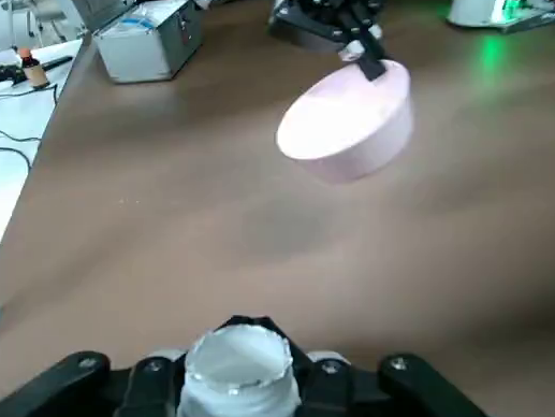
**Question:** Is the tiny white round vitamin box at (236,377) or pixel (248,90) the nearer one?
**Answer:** The tiny white round vitamin box at (236,377)

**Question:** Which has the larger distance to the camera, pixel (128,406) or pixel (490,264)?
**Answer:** Pixel (490,264)

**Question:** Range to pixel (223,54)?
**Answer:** 103.6cm

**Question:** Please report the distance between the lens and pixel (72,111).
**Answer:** 91.0cm

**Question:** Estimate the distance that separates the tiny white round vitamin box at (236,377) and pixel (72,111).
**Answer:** 95.8cm

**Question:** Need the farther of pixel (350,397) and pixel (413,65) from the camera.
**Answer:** Pixel (413,65)

